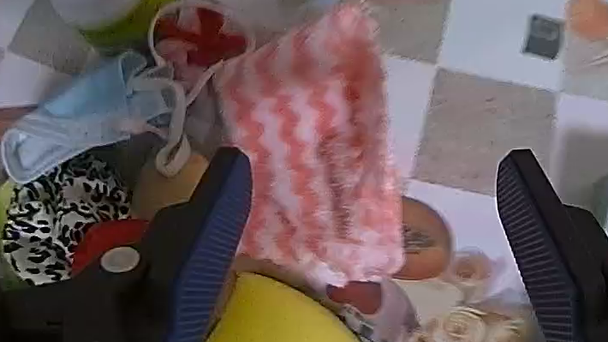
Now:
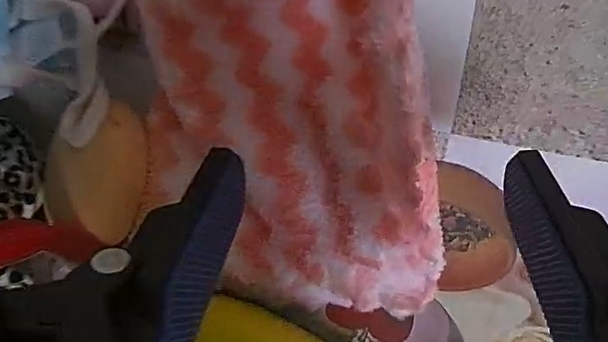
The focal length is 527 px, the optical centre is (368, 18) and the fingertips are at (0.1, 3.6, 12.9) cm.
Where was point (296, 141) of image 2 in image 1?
[315, 174]
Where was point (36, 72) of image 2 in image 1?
[147, 126]
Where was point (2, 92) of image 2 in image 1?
[122, 136]
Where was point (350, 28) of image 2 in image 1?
[350, 110]
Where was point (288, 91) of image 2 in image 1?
[311, 145]
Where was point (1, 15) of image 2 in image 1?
[118, 86]
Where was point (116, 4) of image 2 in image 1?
[198, 86]
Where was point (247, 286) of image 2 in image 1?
[278, 267]
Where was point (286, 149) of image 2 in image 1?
[309, 179]
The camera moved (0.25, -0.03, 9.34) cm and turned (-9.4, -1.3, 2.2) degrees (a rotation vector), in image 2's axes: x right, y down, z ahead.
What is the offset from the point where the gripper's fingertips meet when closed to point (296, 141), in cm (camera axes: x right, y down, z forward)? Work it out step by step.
Same point in image 1: (315, 174)
Lens distortion: too large to triangulate
Estimated depth ~ 12.2 cm
Right of the camera = (x - centre x) * depth / focal length = (296 - 368) * 12.2 / 527 = -1.7 cm
Down from the camera = (y - centre y) * depth / focal length = (141 - 18) * 12.2 / 527 = 2.8 cm
Offset = (right, down, depth) - fingertips = (-1.7, 2.8, 12.2) - (0.1, 3.6, 12.9) = (-1.8, -0.8, -0.7) cm
Would the fingertips close on that exact spot? yes
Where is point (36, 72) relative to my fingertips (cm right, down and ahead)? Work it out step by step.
Same point in image 1: (147, 126)
Lens distortion: too large to triangulate
Estimated depth ~ 12.7 cm
Right of the camera ~ -9.4 cm
Down from the camera ~ 1.5 cm
Offset = (right, down, depth) - fingertips = (-9.4, 1.5, 12.7) - (0.1, 3.6, 12.9) = (-9.5, -2.1, -0.2) cm
Would the fingertips close on that exact spot? no
